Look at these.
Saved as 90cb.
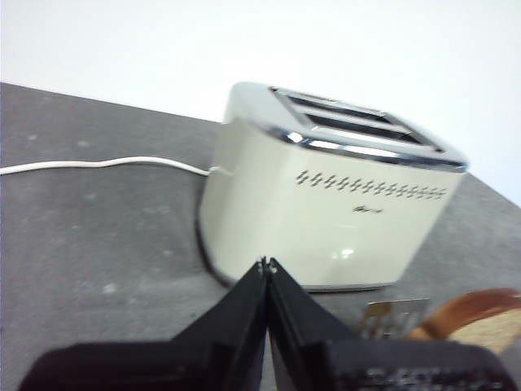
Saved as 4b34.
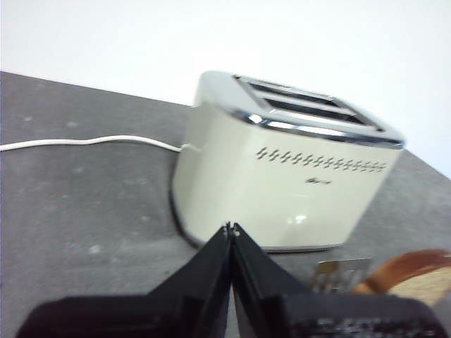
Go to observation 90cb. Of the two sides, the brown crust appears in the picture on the right.
